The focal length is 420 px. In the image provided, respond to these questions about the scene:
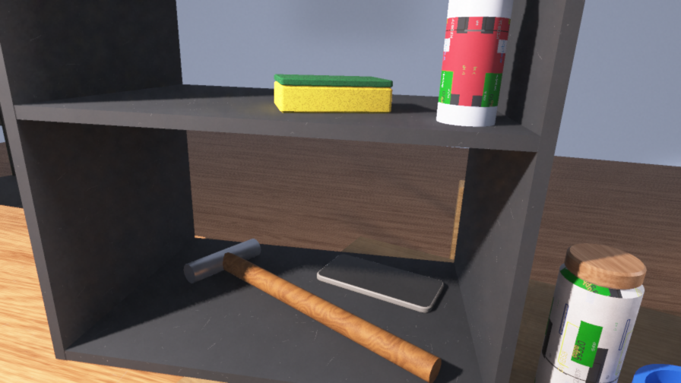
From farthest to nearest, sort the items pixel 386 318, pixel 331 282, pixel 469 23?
pixel 331 282 > pixel 386 318 > pixel 469 23

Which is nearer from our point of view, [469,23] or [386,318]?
[469,23]

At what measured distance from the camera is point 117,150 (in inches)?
18.84

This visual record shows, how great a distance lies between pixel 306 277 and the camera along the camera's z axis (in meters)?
0.575

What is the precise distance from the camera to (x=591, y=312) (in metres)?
0.340

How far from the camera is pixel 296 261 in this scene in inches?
24.34

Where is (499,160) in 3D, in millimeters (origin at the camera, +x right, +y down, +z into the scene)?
(154, -30, 403)

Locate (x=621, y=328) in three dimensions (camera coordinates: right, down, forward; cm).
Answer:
(22.8, 11.1, 33.8)

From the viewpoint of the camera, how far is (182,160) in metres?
0.625

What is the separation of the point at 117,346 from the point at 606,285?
45.9 cm

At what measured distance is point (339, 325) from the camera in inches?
17.68

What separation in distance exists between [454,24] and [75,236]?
41.0 centimetres

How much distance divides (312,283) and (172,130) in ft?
0.958

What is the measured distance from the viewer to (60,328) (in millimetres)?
415

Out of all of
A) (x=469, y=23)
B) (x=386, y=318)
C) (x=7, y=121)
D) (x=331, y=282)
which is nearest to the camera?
(x=469, y=23)

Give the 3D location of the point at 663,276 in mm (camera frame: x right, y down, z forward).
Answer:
(1569, 415, 2025)

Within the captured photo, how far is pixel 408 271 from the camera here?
58.5 centimetres

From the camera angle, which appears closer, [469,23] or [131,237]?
[469,23]

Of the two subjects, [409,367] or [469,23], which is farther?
[409,367]

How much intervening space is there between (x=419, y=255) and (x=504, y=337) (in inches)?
13.07

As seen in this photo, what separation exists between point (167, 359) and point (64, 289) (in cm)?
12.4

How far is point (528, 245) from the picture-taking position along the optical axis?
31.8 centimetres

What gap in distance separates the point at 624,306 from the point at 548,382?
0.103m
